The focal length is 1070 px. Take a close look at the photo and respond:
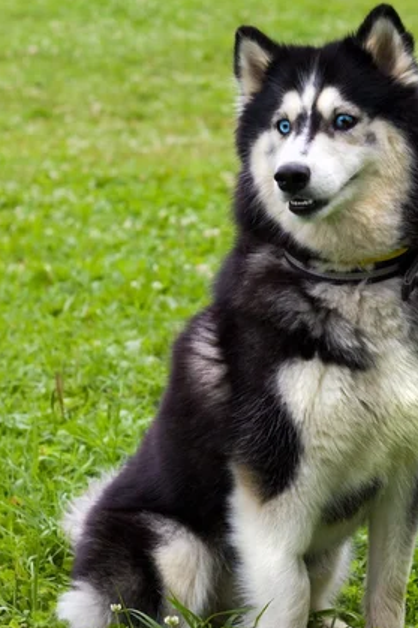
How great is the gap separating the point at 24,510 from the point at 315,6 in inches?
580

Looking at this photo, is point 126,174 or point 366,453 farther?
point 126,174

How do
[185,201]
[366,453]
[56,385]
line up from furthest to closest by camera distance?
[185,201] > [56,385] > [366,453]

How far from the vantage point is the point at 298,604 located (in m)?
3.14

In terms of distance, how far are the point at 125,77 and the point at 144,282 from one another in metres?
8.16

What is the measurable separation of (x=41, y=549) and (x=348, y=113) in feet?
6.28

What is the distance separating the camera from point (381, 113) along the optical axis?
3.10 metres

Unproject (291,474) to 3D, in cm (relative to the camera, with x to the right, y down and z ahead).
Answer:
(23, 46, 304)

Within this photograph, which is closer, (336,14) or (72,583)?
(72,583)

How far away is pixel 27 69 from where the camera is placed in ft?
46.4

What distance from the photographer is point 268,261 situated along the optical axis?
129 inches

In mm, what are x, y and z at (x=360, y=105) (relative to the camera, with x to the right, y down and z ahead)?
(435, -597, 3094)

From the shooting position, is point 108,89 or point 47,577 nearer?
point 47,577

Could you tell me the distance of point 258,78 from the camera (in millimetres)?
3385

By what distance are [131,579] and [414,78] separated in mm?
1749

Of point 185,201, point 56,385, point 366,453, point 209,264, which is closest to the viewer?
point 366,453

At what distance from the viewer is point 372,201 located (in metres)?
3.12

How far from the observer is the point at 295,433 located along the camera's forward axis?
3.00m

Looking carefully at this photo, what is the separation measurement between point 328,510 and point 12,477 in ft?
5.45

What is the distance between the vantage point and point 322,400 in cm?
298

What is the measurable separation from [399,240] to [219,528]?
105cm

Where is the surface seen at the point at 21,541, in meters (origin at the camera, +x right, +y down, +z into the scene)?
(-0.68, 0.82, 3.89)

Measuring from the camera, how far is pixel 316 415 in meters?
2.97
